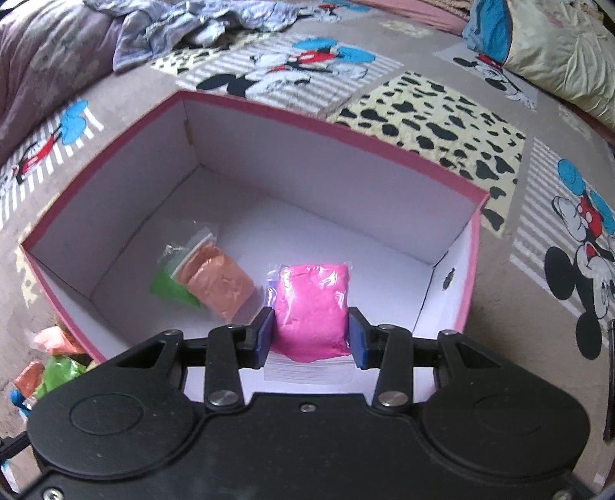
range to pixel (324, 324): 4.5 inches.
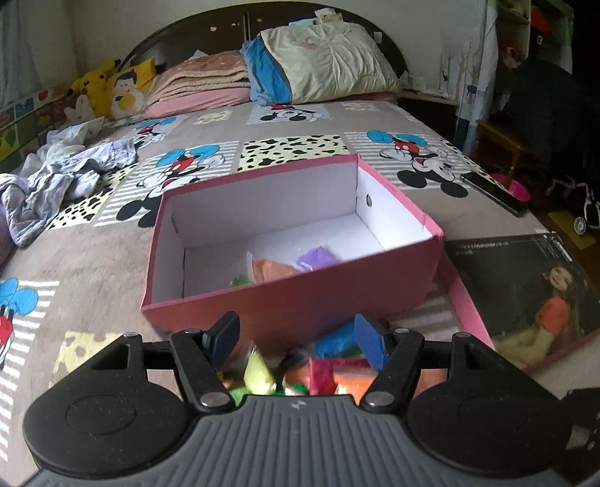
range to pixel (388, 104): 41.9 inches.
